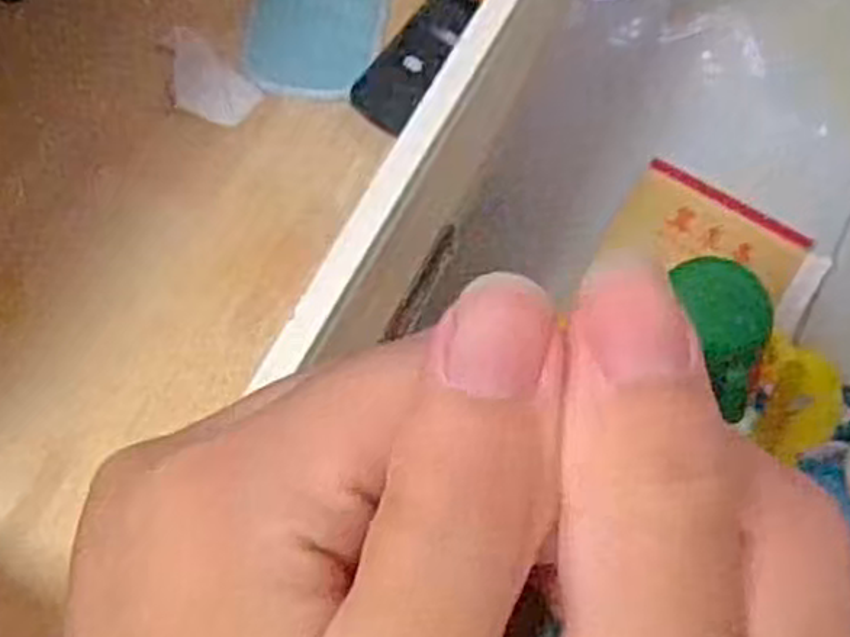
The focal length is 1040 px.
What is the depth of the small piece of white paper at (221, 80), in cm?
57.3
